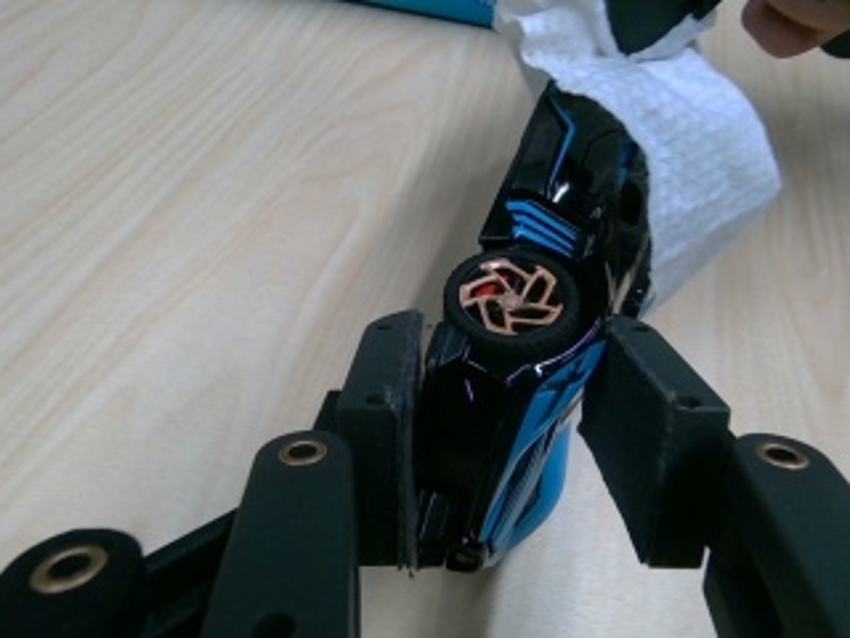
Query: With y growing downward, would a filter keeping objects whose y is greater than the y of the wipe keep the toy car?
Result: Yes
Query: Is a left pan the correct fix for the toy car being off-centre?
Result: No
